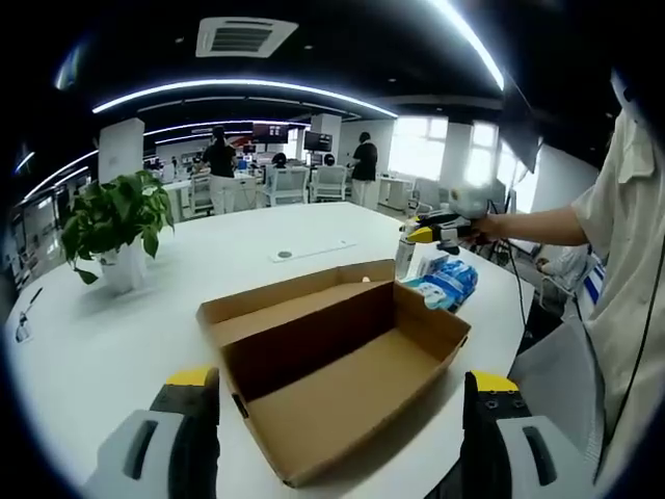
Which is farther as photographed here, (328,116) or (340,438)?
(328,116)

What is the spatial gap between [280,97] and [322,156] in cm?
227.9

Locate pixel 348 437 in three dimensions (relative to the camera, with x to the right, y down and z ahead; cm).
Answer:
(0.7, 19.2, 20.1)

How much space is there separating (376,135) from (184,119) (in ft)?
17.39

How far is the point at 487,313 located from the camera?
44.5 centimetres

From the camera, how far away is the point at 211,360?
0.27m

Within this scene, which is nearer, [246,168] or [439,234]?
[439,234]

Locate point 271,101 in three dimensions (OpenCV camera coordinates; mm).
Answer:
(-1664, -3975, 3780)

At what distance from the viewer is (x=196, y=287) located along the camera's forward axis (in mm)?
423

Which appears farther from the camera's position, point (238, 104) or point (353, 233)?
point (238, 104)

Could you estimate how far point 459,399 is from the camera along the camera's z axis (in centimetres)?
24.9

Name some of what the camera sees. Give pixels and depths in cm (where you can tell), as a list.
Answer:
- open brown cardboard shoe box (343,369): 29.4 cm
- soft blue packet (447,283): 48.0 cm
- potted green plant (109,224)
- white table (136,333)

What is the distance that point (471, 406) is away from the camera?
2.73 inches

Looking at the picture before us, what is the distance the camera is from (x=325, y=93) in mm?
3360

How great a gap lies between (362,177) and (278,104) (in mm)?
3345

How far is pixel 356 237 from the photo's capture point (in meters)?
0.79

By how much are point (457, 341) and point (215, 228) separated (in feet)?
2.90

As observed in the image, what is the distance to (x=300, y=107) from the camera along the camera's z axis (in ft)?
14.66
